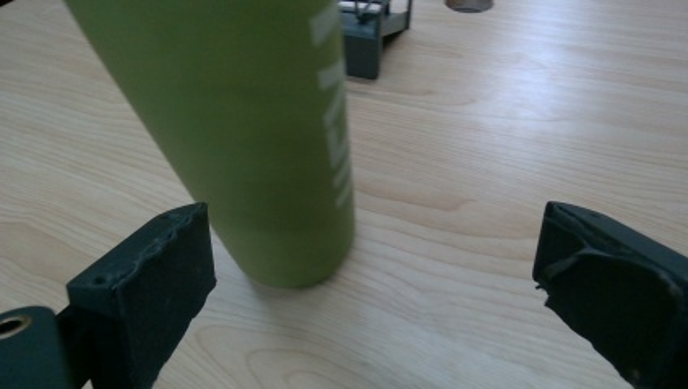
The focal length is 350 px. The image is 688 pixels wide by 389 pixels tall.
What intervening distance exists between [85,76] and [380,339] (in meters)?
0.36

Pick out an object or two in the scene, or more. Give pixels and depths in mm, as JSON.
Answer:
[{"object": "basket", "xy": [369, 31], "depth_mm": 268}, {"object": "bottle", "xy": [244, 138], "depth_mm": 105}]

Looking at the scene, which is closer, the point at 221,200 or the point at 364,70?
the point at 221,200

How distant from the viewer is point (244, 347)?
0.558 ft

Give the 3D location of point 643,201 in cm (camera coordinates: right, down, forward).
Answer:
(17.5, 0.4, 20.4)

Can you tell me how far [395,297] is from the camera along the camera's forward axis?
0.18 meters

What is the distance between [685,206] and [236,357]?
258mm

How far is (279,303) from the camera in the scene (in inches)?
7.18

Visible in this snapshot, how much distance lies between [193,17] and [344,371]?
150 millimetres

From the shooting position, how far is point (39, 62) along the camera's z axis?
14.13 inches

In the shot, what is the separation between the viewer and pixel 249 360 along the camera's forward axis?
0.17 m

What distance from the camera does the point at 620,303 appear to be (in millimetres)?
65

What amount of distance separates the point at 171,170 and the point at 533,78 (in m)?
0.28

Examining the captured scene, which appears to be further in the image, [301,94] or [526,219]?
[526,219]

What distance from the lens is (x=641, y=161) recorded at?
22.2cm

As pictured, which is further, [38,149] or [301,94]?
[38,149]

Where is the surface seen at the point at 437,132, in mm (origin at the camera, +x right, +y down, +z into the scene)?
(67, -44, 251)

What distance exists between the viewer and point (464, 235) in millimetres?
199
